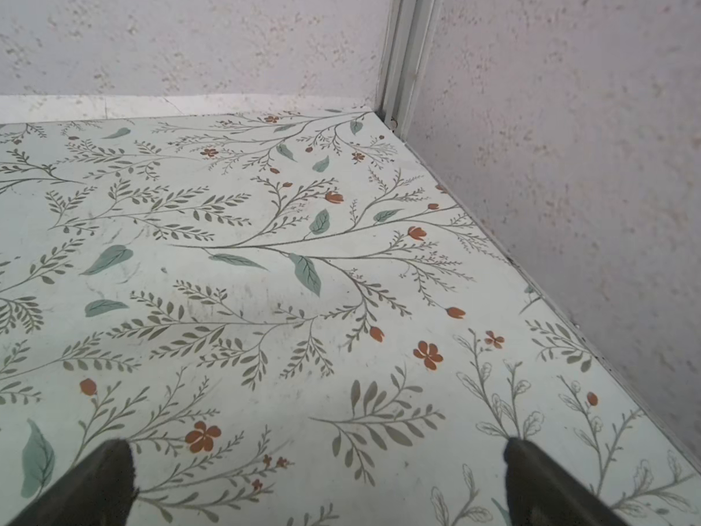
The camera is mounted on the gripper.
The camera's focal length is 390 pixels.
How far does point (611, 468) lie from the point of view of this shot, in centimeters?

Looks like 20.5 cm.

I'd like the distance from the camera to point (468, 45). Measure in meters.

Around 0.395 m.

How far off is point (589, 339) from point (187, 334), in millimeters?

Straight line: 303 mm.

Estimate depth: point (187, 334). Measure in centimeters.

Depth: 21.6 cm.

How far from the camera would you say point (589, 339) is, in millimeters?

Approximately 327 mm.

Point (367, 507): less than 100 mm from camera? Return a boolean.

false

